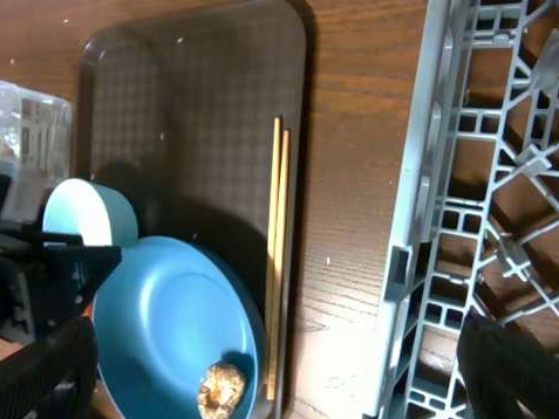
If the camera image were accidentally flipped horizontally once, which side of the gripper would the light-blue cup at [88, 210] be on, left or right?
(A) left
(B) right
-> B
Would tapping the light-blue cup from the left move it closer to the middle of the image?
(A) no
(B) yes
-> B
